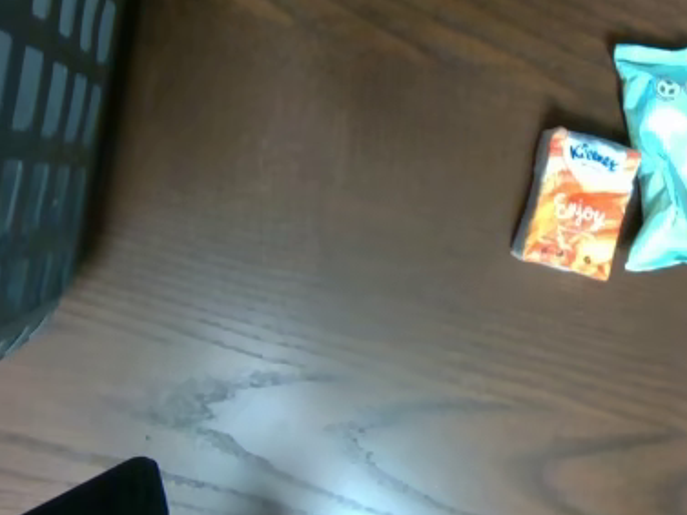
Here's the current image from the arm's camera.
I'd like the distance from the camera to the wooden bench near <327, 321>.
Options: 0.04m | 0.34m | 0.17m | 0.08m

0.34m

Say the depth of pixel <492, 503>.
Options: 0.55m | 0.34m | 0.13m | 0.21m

0.34m

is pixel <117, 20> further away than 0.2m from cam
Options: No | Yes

Yes

